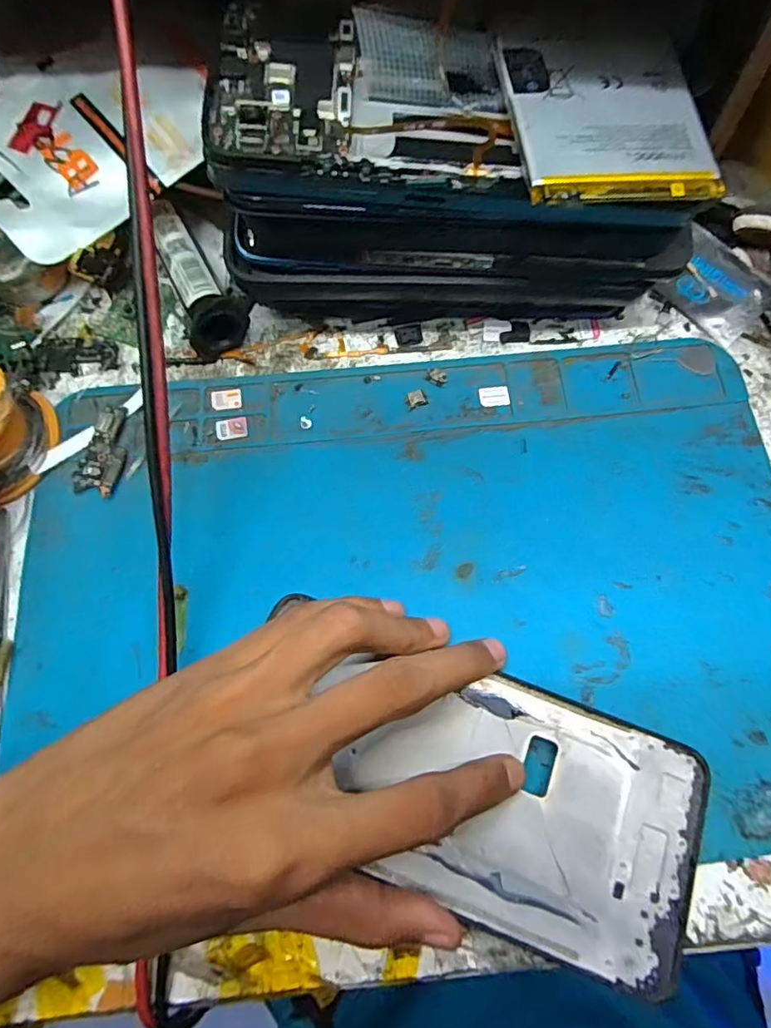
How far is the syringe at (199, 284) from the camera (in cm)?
23.3
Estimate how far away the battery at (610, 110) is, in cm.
17.3
